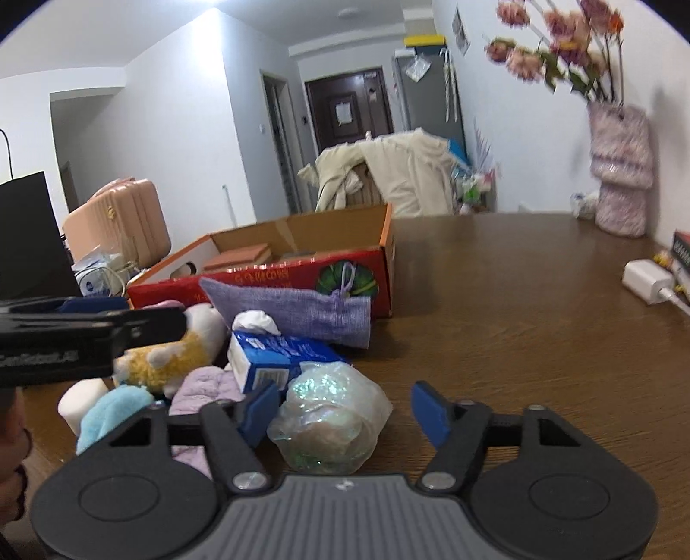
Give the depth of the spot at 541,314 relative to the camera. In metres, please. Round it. approx. 0.26 metres
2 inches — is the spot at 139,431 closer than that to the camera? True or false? false
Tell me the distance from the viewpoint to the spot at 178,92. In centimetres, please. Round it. approx. 246 centimetres
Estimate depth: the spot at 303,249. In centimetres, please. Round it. approx. 52 centimetres
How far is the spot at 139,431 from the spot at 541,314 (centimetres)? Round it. approx. 31 centimetres
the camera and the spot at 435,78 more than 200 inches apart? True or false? false
